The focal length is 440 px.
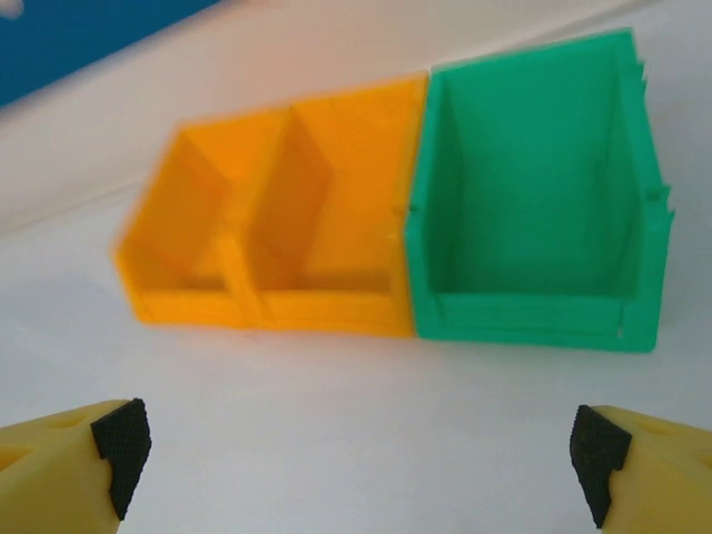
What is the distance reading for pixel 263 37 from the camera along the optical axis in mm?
413

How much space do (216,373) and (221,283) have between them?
0.273 feet

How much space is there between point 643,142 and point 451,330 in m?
0.137

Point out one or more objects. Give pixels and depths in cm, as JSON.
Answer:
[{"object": "green bin", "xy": [534, 223], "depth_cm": 30.0}]

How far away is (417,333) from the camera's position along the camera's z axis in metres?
0.264

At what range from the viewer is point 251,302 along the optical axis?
0.307 metres

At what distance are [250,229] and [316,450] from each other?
0.153 meters

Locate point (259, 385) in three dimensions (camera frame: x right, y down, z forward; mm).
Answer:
(-70, 88, 325)

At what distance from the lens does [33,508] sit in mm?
64

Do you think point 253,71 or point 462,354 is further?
point 253,71

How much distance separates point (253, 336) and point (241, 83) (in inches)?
10.60

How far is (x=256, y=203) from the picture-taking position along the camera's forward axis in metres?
0.306

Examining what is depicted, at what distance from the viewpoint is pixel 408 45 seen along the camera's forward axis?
427 mm

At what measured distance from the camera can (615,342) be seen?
8.69 inches

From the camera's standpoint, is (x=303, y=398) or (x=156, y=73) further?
(x=156, y=73)

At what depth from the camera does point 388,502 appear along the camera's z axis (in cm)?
25.1

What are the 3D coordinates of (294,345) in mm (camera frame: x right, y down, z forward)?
(-45, 59, 331)
